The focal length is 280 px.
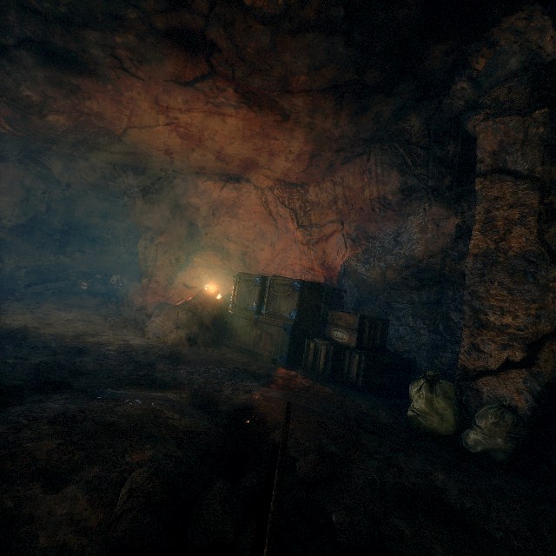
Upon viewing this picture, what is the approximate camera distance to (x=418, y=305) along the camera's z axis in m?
6.10

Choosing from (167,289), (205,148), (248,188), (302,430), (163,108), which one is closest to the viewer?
(302,430)

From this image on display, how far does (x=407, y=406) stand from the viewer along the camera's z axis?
4.39 metres

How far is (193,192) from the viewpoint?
10023mm

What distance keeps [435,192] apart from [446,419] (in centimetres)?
408

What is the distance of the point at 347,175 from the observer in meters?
7.29

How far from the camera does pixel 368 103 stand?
4922mm

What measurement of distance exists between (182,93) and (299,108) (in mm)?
2204

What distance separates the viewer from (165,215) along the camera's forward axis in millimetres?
10922

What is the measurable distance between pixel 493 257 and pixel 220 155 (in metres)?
7.20

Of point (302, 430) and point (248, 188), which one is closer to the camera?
point (302, 430)

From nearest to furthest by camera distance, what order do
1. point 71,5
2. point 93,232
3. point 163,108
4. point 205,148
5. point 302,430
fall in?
point 302,430
point 71,5
point 163,108
point 205,148
point 93,232

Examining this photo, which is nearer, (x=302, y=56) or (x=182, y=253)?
(x=302, y=56)

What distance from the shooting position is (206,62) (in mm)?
4441

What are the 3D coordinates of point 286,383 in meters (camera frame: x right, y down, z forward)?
(0.13, 1.71, 4.51)

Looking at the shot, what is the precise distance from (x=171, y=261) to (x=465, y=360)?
397 inches

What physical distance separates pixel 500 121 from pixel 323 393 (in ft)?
14.4

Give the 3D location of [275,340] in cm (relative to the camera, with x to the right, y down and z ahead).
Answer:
(-5, 131, 585)

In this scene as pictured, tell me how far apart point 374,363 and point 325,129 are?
483 cm

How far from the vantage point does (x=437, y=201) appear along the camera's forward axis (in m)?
5.38

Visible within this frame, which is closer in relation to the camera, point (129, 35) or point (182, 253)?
point (129, 35)

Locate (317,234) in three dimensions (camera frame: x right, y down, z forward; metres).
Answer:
(1.30, -1.41, 9.14)

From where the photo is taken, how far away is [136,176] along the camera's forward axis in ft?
32.6
